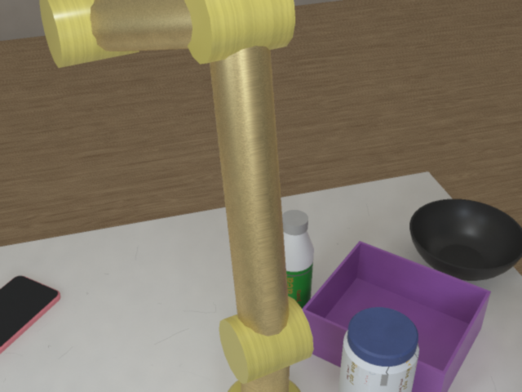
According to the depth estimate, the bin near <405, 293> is 89.4 cm from the camera.
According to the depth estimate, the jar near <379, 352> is 66.0 cm from the camera.
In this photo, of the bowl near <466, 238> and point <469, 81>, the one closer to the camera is the bowl near <466, 238>.
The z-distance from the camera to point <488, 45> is 363.2 cm.
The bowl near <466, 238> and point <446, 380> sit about 28.9 cm from each other.
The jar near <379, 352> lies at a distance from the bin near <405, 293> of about 24.6 cm.
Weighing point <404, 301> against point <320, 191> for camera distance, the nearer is point <404, 301>.
